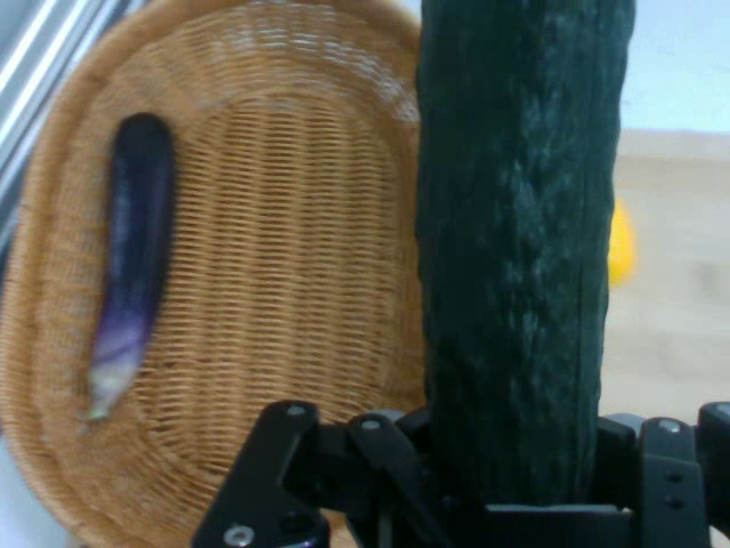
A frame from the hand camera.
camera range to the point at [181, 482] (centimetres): 41
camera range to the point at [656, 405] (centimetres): 41
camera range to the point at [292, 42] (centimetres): 48
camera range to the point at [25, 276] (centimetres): 40
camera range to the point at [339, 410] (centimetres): 42
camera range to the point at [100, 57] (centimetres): 44
